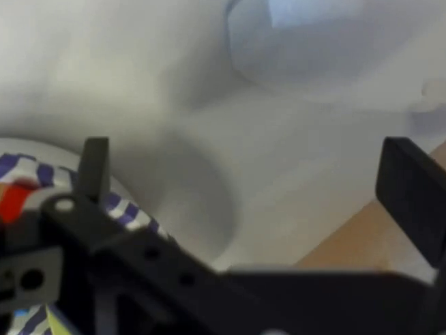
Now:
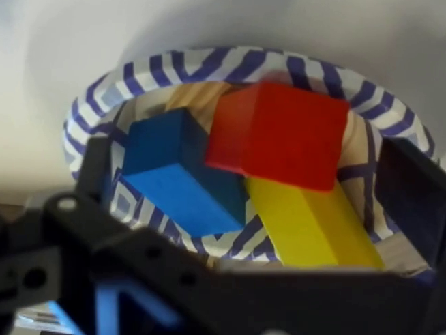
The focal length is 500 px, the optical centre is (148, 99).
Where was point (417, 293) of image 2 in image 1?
on the gripper
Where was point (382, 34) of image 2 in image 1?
[155, 143]
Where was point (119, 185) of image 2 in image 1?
out of view
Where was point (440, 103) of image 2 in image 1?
[213, 207]
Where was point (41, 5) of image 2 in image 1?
out of view
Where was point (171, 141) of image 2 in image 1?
out of view
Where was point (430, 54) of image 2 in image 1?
[197, 165]
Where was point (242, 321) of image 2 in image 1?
on the gripper
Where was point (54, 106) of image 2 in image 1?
out of view
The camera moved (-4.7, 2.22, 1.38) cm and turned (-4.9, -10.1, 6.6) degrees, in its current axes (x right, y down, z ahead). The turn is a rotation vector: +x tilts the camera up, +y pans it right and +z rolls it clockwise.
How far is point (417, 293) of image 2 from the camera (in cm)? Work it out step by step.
In image 1: it moves with the camera, so can't triangulate
Estimated depth ~ 8.8 cm
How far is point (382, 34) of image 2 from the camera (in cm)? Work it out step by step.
In image 1: (155, 143)
Lens distortion: small
Corrected for the turn = (155, 143) rotated by (4.9, 10.1, -6.6) degrees = (247, 94)
Disparity in x = 247 - 382 = -135 px
Pixels from centre = 247 - 148 = 99 px
Depth = (focal length * move right - pixels from centre * move ahead) / disparity = (500 * (-4.7) - 99 * 1.38) / (-135) = (-2350 - 136.62) / (-135) = -2486.62 / (-135) = 18.4 cm
